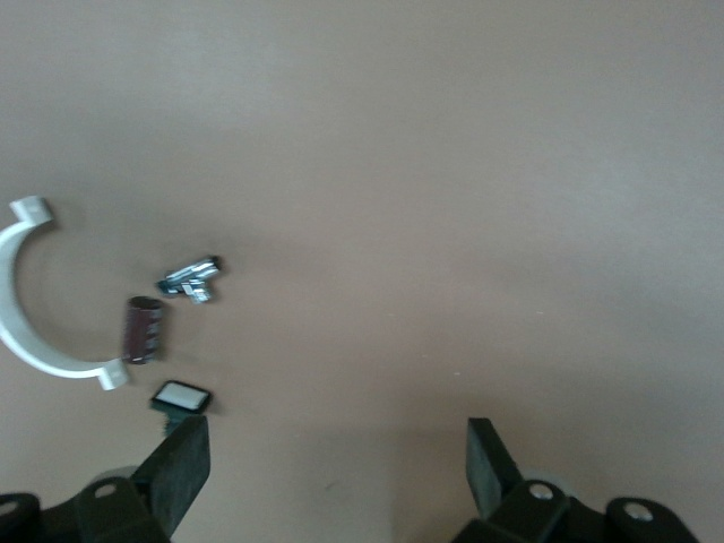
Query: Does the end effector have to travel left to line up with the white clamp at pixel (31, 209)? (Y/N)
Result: Y
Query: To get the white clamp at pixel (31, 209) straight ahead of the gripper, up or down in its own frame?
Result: up
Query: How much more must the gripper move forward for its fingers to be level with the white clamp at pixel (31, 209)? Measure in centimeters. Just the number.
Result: 25.0
